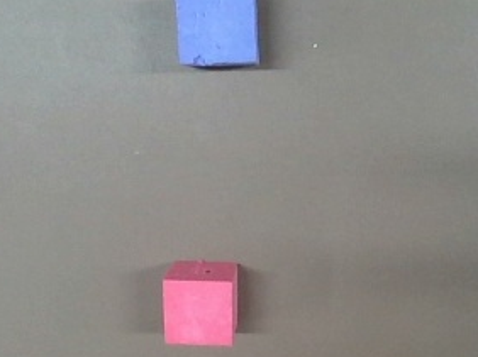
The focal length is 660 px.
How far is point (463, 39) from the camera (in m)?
0.559
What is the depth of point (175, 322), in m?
0.574
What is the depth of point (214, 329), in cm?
57.3
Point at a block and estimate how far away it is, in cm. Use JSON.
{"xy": [200, 288], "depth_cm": 56.5}
